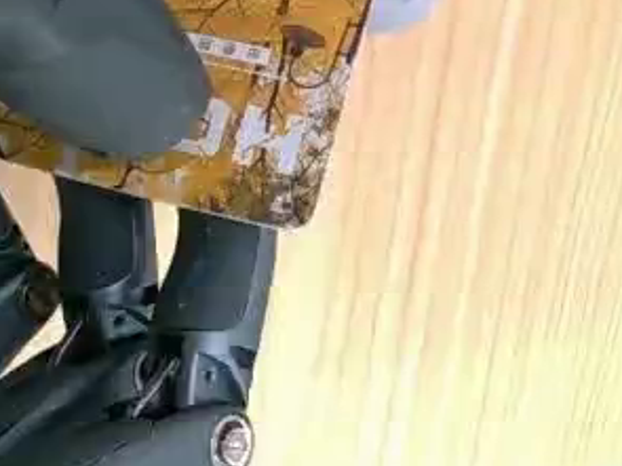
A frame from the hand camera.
Query: I want to know how far the spot at x=450, y=327 is from the camera.
Options: 0.476m | 0.247m
Result: 0.247m
Query: I want to know how far the spot at x=376, y=304 is from the camera.
Options: 0.126m | 0.233m
Result: 0.233m
Query: I want to know how far the spot at x=389, y=308 is from the camera.
Options: 1.689m | 0.235m | 0.454m | 0.876m
Result: 0.235m
Query: I want to know how far the spot at x=513, y=89 is from the camera.
Options: 0.233m | 0.158m | 0.346m | 0.512m
Result: 0.233m
Query: I want to know how far the spot at x=477, y=161 is from the camera.
Options: 0.408m | 0.135m | 0.235m
Result: 0.235m
Query: I want to know how far the spot at x=292, y=47 is from the camera.
Options: 0.132m | 0.197m
Result: 0.132m
Query: What's the distance from my viewpoint to the spot at x=378, y=142?
Options: 0.405m | 0.744m | 0.220m
Result: 0.220m
Query: how far is the spot at x=378, y=142 from the spot at x=477, y=161 in real life
Options: 0.014m | 0.006m | 0.003m | 0.030m
Result: 0.030m
